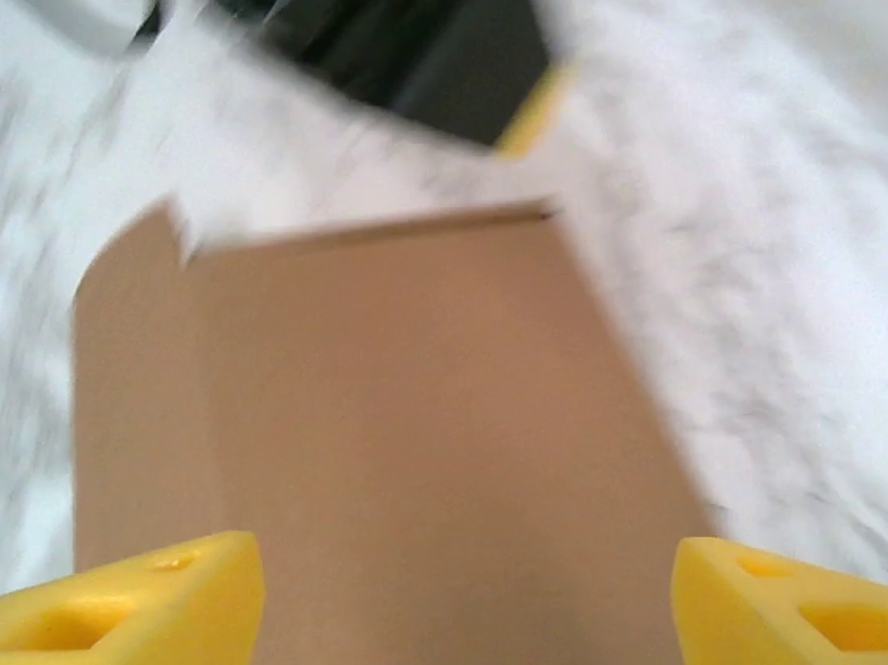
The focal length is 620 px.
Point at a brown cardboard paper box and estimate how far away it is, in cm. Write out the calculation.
Position in the image: (410, 400)
Edges: (76, 452), (672, 452)
Apparent size = 672 - 76 = 596 px
True size ≈ 21.4 cm
Distance = focal length × true size / apparent size = 620 × 21.4 / 596 = 22.3 cm
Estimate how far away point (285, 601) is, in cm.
18.5
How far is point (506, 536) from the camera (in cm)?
21.0
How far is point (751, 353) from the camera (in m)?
0.327
